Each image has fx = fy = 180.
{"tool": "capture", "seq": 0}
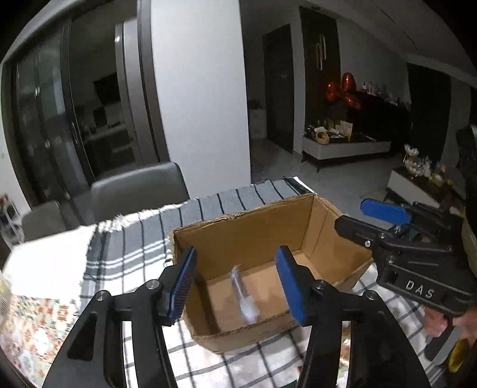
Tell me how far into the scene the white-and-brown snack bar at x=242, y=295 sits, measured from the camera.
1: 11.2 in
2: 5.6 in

1: 11.2 in

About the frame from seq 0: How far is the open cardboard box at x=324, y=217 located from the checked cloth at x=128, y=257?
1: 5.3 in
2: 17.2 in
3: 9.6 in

2: 17.2 in

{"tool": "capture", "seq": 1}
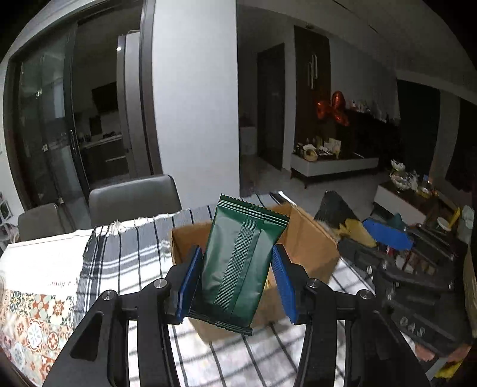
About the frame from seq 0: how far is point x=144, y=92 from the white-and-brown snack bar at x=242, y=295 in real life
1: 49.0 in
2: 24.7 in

1: 49.0 in

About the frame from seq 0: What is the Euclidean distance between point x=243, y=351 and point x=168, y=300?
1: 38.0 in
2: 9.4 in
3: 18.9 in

2: 9.4 in

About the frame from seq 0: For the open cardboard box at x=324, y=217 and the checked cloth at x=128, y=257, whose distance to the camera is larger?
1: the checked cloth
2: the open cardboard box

1: the checked cloth

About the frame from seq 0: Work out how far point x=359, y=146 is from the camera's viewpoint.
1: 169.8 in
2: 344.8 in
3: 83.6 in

3: 83.6 in

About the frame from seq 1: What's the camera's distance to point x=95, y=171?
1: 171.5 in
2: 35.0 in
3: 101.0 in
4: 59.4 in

3: 101.0 in

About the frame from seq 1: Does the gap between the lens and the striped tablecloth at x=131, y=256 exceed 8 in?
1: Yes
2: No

1: Yes

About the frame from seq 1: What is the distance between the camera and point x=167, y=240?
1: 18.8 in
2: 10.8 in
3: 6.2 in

1: 18.8 in

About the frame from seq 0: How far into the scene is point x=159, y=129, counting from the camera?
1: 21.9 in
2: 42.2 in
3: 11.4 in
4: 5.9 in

2: 42.2 in

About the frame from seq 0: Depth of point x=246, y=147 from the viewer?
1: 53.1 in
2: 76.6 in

1: 53.1 in

